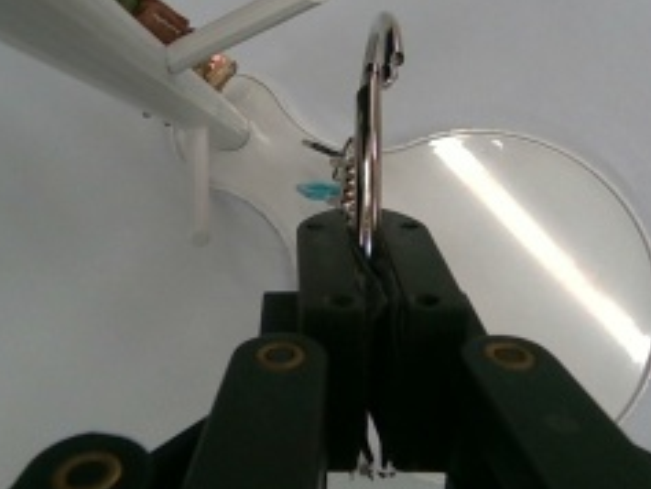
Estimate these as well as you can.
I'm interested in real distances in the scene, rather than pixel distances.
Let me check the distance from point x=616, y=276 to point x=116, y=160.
About 25.0 cm

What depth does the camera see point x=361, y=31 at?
About 28.9 cm

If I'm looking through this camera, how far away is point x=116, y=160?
About 30.1 cm

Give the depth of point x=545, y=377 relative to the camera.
About 6.9 cm

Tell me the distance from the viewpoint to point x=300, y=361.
About 7.3 cm

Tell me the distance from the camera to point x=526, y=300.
About 28.4 cm

